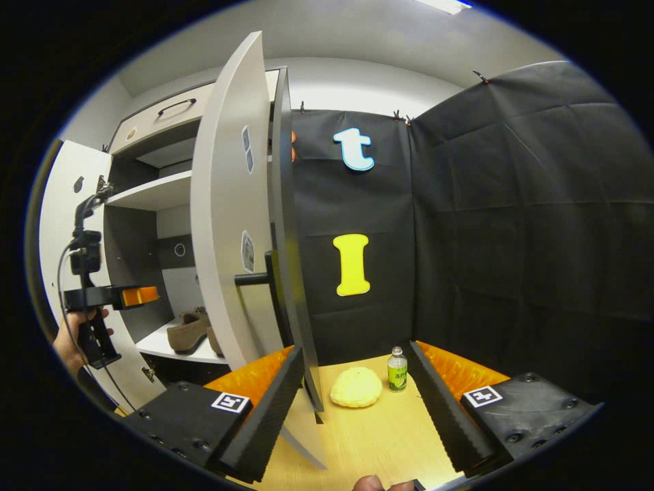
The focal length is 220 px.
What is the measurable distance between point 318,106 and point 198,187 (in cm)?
122.6

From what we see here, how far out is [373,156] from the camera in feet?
3.423

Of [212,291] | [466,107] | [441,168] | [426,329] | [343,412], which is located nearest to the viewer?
[212,291]

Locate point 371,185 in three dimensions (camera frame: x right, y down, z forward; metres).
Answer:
(0.219, -0.341, 1.043)

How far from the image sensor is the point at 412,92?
109.7cm

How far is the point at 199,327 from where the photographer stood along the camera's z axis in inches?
18.64

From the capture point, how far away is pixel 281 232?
367 millimetres

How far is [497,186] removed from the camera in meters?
0.585

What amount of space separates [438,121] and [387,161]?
1.246 ft

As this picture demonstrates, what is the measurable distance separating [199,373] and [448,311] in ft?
3.586

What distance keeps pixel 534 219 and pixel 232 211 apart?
796mm

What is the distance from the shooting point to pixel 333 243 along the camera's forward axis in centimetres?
100.2

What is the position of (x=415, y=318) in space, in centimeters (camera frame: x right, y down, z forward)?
(49.0, 46.6, 109.5)

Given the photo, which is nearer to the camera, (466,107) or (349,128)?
(466,107)

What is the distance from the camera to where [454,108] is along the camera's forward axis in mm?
680

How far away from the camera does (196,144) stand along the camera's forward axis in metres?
0.117

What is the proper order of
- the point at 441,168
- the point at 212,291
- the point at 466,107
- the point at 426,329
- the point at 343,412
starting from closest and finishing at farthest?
1. the point at 212,291
2. the point at 343,412
3. the point at 466,107
4. the point at 441,168
5. the point at 426,329

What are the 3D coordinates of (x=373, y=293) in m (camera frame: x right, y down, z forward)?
(0.231, 0.274, 1.052)

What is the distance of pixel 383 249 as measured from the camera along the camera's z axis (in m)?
1.060

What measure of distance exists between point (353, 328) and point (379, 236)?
0.539 metres

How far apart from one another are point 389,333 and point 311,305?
19.20 inches

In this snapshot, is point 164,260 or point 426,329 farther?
point 426,329

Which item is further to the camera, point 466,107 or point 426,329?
point 426,329
